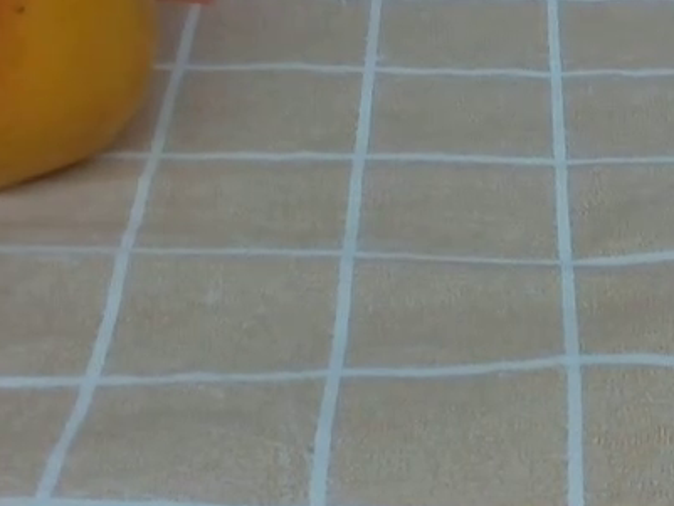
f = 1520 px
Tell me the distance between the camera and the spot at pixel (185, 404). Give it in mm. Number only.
302
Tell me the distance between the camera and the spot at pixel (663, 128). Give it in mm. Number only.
367
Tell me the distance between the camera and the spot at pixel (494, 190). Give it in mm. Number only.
351
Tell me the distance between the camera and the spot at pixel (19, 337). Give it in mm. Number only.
321
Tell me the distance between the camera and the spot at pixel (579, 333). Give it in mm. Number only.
309
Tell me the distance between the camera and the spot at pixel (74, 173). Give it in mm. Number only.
365
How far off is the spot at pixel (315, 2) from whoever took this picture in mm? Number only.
422
